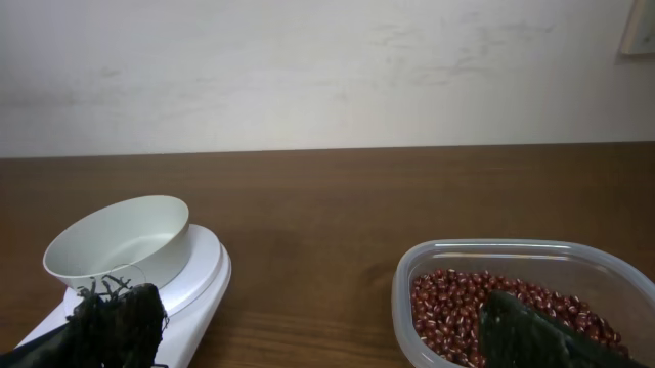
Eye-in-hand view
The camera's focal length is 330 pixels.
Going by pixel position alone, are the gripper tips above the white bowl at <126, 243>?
no

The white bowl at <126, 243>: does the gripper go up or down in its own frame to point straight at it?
down

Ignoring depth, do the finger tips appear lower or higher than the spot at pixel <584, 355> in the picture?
higher

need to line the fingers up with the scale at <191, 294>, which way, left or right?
left

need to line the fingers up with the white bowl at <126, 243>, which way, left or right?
left

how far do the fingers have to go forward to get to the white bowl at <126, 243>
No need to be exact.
22 cm

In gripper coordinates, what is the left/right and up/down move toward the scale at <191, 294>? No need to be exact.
left by 12 cm, then down by 14 cm

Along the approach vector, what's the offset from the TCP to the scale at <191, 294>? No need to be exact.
15 cm

